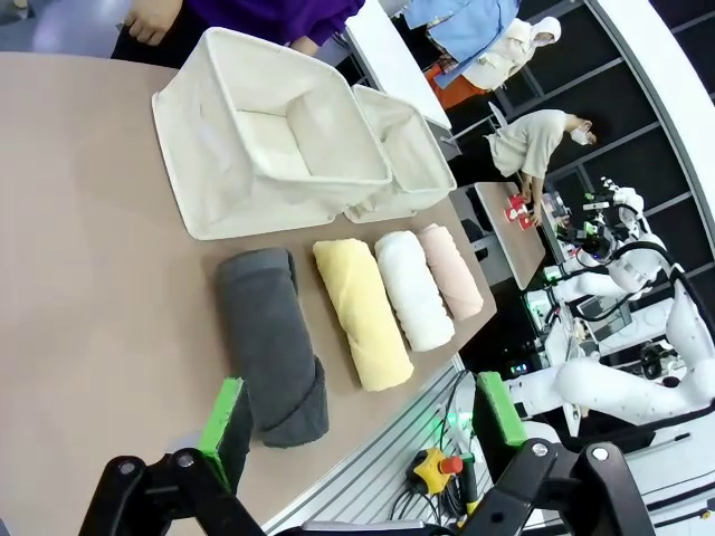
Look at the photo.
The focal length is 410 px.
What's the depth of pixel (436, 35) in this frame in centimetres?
About 192 centimeters.
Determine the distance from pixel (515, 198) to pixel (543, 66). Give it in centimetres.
About 248 centimeters.
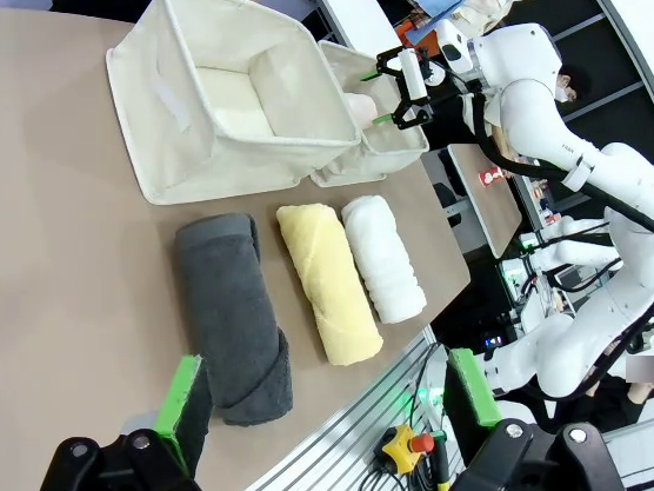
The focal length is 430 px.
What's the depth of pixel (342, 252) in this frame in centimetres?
About 56 centimeters.
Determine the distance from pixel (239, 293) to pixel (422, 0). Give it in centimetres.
About 213 centimeters.
